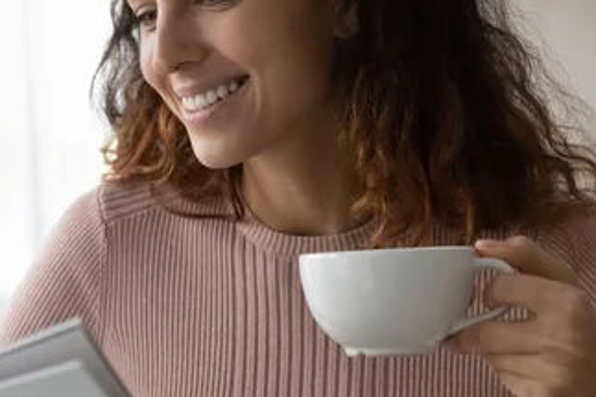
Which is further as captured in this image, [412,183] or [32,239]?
[32,239]

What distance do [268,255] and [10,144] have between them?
449cm

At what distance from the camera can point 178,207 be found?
4.93 feet

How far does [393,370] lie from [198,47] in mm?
362

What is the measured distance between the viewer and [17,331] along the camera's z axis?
1424 millimetres

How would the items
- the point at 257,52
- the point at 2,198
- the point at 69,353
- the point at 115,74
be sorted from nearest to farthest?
the point at 69,353
the point at 257,52
the point at 115,74
the point at 2,198

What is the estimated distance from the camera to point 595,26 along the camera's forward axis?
226 inches

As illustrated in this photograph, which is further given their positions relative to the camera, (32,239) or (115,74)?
(32,239)

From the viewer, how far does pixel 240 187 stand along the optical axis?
4.91 feet

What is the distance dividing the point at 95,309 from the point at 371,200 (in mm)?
300

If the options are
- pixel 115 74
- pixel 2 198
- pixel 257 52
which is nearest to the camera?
pixel 257 52

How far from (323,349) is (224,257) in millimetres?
138

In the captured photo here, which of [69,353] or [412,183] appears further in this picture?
[412,183]

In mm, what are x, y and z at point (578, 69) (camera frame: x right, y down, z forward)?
(1092, -504, 5715)

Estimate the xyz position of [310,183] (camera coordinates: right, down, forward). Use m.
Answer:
(0.01, -0.01, 1.46)

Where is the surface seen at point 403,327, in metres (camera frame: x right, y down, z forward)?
(0.07, 0.08, 0.94)

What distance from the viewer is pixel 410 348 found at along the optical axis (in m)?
0.96

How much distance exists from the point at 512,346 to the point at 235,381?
1.56 ft

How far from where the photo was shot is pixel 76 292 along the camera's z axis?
145 centimetres

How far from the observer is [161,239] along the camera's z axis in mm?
1493

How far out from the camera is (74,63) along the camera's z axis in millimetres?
6055

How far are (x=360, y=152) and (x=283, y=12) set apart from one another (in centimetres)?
16

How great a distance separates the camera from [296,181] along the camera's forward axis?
1.45 m
